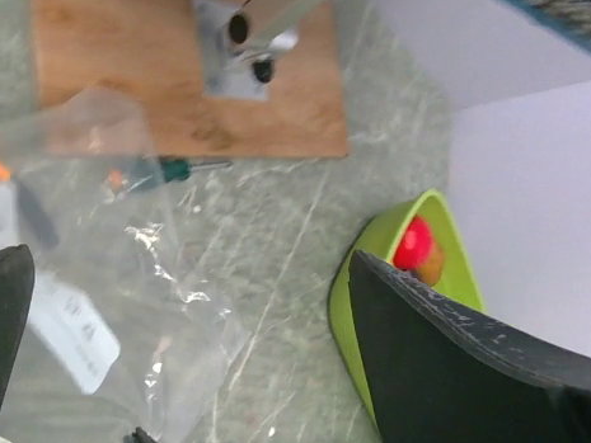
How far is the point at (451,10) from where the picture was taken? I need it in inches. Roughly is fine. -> 34 inches
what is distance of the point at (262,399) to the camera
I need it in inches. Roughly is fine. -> 22 inches
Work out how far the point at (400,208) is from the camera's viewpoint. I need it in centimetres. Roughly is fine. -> 74 centimetres
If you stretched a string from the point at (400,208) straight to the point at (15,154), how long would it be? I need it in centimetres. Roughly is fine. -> 50 centimetres
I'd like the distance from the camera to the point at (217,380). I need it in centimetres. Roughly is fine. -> 52 centimetres
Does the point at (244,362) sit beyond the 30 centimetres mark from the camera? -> Yes
